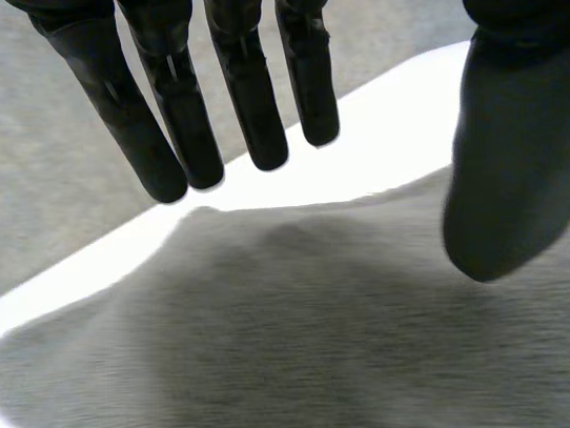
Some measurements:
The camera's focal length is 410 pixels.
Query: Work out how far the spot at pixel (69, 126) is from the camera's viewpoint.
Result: Depth: 55.0 centimeters.
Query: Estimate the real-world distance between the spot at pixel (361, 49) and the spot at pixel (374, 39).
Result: Roughly 4.5 centimeters.
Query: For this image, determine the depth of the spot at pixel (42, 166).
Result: It's about 53.7 centimeters away.
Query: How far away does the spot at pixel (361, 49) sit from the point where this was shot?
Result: About 80.5 centimeters from the camera.
